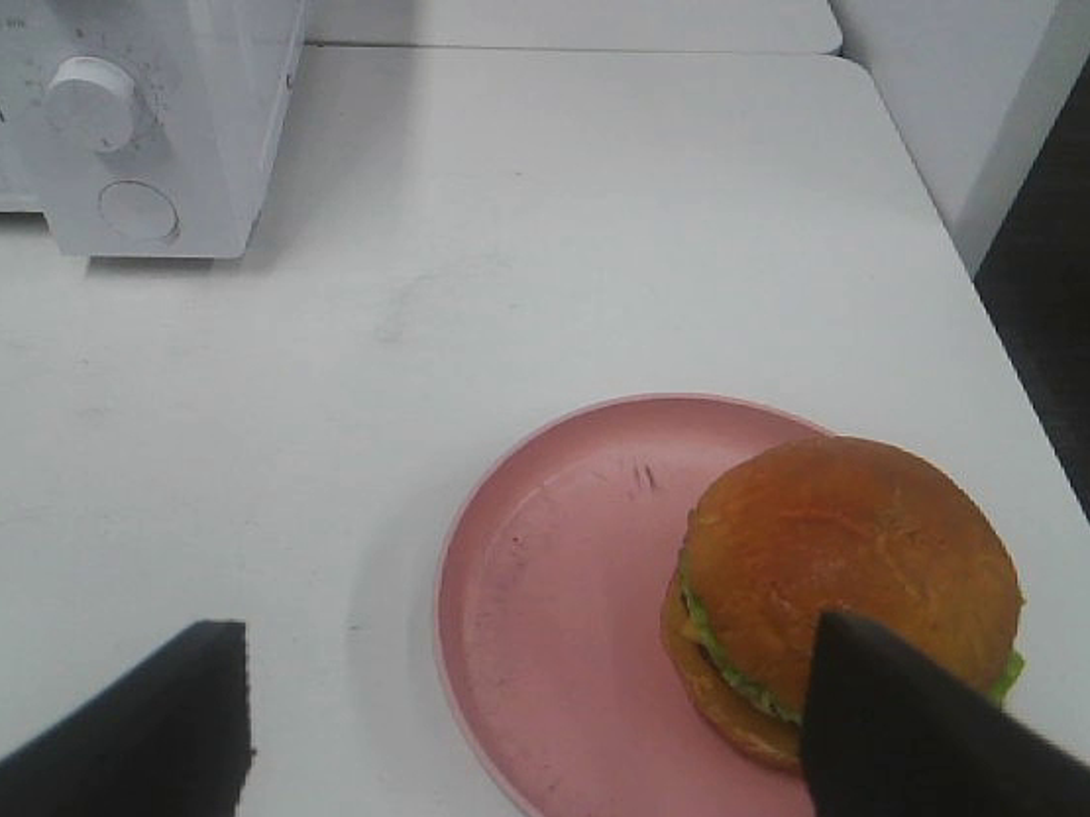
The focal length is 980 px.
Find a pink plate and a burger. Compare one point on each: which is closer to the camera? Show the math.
Pink plate: pixel (558, 607), depth ~ 39.7 cm
Burger: pixel (841, 562), depth ~ 30.5 cm
Compare the depths: 30.5 < 39.7
Closer: burger
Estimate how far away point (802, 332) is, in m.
0.516
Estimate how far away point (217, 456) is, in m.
0.448
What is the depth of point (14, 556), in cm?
41.1
